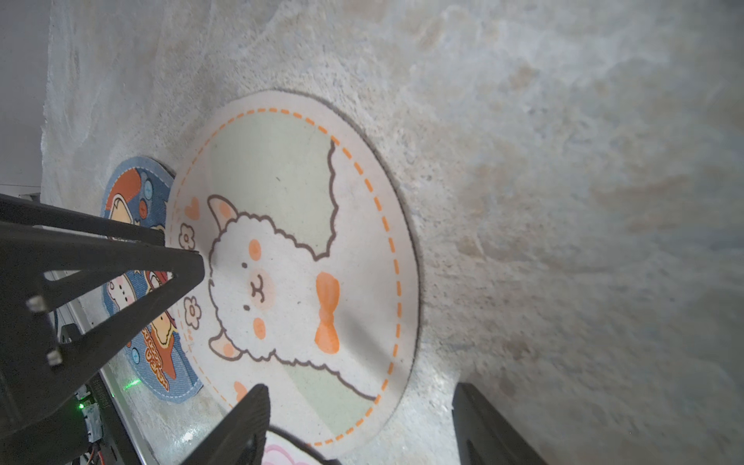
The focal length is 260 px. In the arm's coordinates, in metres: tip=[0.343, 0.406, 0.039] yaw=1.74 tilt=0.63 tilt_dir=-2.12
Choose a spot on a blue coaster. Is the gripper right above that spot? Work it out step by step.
Blue coaster: pixel (138, 189)
Going straight down, the gripper lands at: (386, 366)
Gap right in the picture ~ -0.212 m
Gap up in the picture ~ 0.082 m
Picture right, in the arm's axes = (cos(yaw), sin(yaw)) = (cos(1.74), sin(1.74)) = (-0.168, 0.986)
Picture up, in the arm's axes = (-sin(yaw), cos(yaw)) = (-0.986, -0.168)
Move = gap right * picture right + gap up * picture up = -0.212 * (-0.168, 0.986) + 0.082 * (-0.986, -0.168) = (-0.045, -0.223) m
New position = tip + move = (0.343, 0.406) + (-0.045, -0.223) = (0.298, 0.183) m
Length of the move = sqrt((-0.045)**2 + (-0.223)**2) = 0.227 m
Lined up (within 0.02 m)? 0.227 >= 0.02, so no
